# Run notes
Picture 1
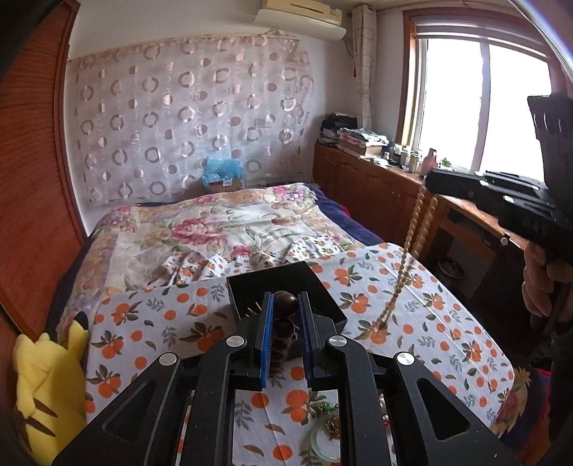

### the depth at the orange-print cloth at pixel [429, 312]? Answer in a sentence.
The orange-print cloth at pixel [429, 312] has a depth from the camera of 0.34 metres.

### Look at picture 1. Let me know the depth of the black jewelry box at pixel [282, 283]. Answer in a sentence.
The camera is separated from the black jewelry box at pixel [282, 283] by 0.35 metres.

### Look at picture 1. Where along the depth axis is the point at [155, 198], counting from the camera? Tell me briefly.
The camera depth at the point at [155, 198] is 1.77 metres.

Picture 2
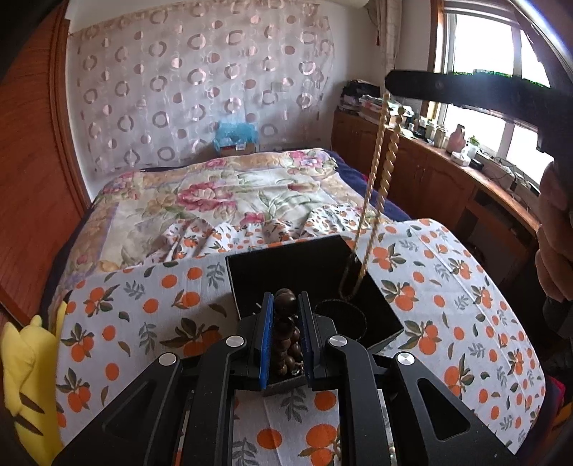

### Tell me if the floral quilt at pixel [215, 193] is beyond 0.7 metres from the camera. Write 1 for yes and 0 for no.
1

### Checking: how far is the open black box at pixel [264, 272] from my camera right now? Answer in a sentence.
In this image, the depth of the open black box at pixel [264, 272] is roughly 0.23 metres.

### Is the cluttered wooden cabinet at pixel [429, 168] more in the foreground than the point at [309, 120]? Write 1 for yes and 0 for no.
1

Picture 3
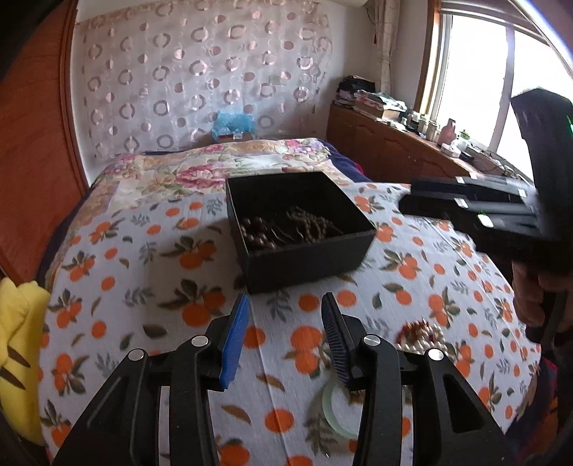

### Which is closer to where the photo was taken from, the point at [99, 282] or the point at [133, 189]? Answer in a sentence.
Comparing how far the point at [99, 282] and the point at [133, 189] are from the camera, the nearer is the point at [99, 282].

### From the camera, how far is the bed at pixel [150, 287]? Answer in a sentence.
The camera is separated from the bed at pixel [150, 287] by 0.19 metres.

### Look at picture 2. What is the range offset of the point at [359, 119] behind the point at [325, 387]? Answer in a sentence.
The distance from the camera to the point at [359, 119] exceeds that to the point at [325, 387] by 1.55 metres.

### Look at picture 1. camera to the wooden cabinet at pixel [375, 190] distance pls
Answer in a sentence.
The wooden cabinet at pixel [375, 190] sits 1.59 metres from the camera.

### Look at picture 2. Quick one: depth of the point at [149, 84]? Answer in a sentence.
The point at [149, 84] appears at a camera distance of 1.14 metres.

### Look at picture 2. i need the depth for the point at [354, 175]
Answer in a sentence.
Looking through the camera, the point at [354, 175] is about 1.18 metres away.

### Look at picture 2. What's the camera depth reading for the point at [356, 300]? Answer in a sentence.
Relative to the camera, the point at [356, 300] sits at a depth of 0.22 metres.

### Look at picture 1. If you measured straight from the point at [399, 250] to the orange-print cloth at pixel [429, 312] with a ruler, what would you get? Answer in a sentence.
The segment joining the point at [399, 250] and the orange-print cloth at pixel [429, 312] has a length of 0.20 metres.

